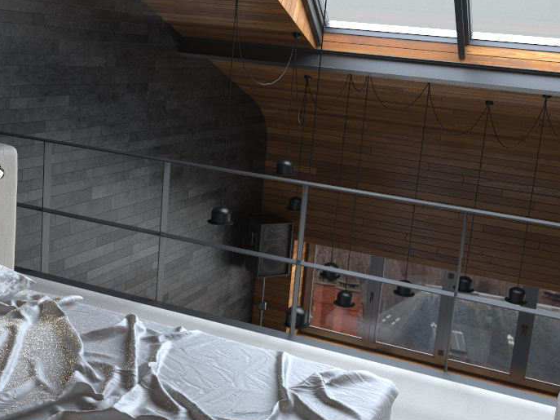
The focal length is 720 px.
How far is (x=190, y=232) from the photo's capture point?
7.79 metres

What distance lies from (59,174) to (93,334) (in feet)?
11.3

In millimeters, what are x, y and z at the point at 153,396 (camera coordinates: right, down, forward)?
(-367, 543, 2146)

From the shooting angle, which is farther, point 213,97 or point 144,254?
point 213,97

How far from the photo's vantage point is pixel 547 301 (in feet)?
28.3

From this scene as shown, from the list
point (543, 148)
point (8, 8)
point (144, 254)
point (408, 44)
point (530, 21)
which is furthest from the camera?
point (543, 148)

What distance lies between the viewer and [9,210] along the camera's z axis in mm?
3386

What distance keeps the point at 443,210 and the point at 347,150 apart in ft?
4.45

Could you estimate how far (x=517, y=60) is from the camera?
5.82 m

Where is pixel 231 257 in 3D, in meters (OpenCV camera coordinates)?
(-0.59, 0.57, 8.84)

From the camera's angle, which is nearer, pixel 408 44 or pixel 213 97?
pixel 408 44

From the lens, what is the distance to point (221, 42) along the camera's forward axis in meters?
6.85

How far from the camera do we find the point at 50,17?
5.29 metres

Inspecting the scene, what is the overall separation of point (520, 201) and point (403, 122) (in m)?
1.59

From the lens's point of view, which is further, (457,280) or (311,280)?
(311,280)

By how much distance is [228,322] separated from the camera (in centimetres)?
441

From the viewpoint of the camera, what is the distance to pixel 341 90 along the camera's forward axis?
7471 millimetres

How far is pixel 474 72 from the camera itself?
5.95 m

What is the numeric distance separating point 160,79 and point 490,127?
136 inches

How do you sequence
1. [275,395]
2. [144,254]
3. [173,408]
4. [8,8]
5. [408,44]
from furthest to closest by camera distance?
1. [144,254]
2. [408,44]
3. [8,8]
4. [275,395]
5. [173,408]

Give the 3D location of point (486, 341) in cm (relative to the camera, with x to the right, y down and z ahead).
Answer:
(257, 163, 901)

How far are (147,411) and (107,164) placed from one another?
4.44 m

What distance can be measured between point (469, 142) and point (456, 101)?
1157mm
